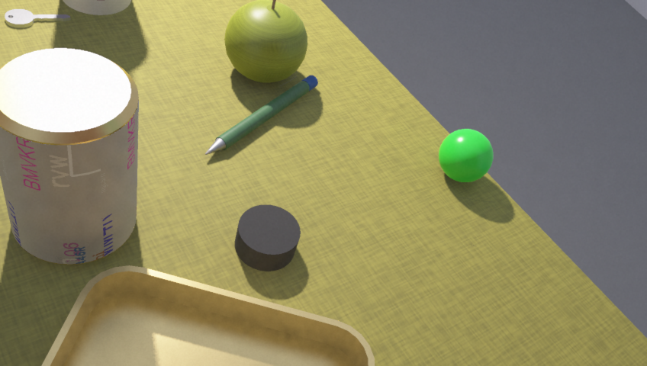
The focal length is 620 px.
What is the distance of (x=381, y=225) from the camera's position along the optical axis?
454 millimetres

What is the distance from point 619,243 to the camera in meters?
1.86

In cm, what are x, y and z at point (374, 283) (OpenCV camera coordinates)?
(3.4, 6.8, 41.7)

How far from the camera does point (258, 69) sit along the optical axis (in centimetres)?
49.9

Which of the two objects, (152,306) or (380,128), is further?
(380,128)

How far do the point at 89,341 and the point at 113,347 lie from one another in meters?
0.01

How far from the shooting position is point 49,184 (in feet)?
1.04

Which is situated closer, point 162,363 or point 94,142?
point 94,142

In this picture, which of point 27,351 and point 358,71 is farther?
point 358,71

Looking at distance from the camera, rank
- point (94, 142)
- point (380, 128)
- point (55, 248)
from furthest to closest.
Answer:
point (380, 128)
point (55, 248)
point (94, 142)

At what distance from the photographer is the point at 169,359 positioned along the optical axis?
0.34 meters

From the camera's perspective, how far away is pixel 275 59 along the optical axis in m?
0.49

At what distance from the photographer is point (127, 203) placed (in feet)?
1.20

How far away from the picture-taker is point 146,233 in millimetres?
402

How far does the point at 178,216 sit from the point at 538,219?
162.0 cm

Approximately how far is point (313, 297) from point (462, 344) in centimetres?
10.2

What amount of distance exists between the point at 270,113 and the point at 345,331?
8.04 inches

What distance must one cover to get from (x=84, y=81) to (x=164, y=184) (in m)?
0.12

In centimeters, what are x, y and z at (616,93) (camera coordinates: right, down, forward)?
(116.2, -35.6, 245.6)

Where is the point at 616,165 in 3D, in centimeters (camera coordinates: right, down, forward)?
(101.0, -5.9, 212.9)

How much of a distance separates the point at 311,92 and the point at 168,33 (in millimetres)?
138

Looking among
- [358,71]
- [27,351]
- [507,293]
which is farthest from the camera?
[358,71]

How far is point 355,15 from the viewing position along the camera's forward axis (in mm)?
2398
